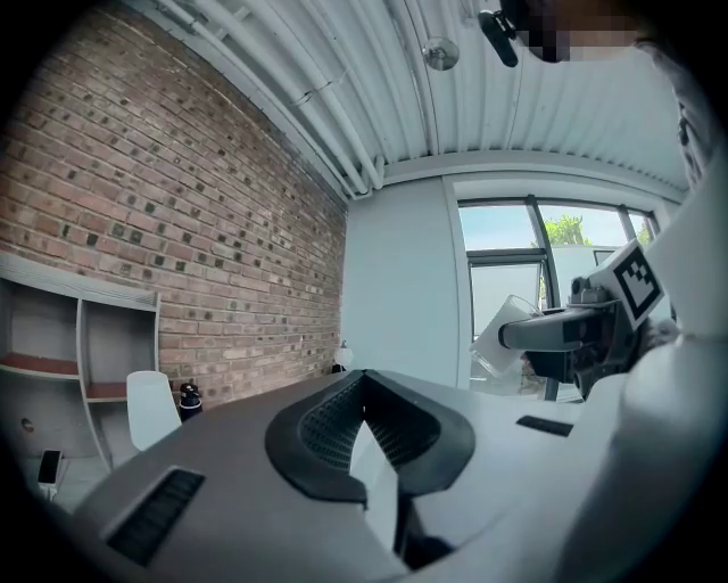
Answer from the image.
Checking the held cup at (490, 333) against the spot at pixel (250, 360), the farther from the camera turns out to be the spot at pixel (250, 360).
The depth at the spot at pixel (480, 327) is 146.5 centimeters.
In this photo, of the spot at pixel (425, 329) and the spot at pixel (269, 308), the one closer to the camera is the spot at pixel (269, 308).
The distance between the lens and the spot at pixel (452, 311) is 129.3 centimeters.
The estimated depth of the spot at pixel (239, 196) from the camera is 70.4 centimeters.
Seen from the camera, the spot at pixel (229, 331) lies at a depth of 67.5 centimeters.
distance from the spot at pixel (452, 311) to the held cup at (490, 333) is roughly 129.3 centimeters
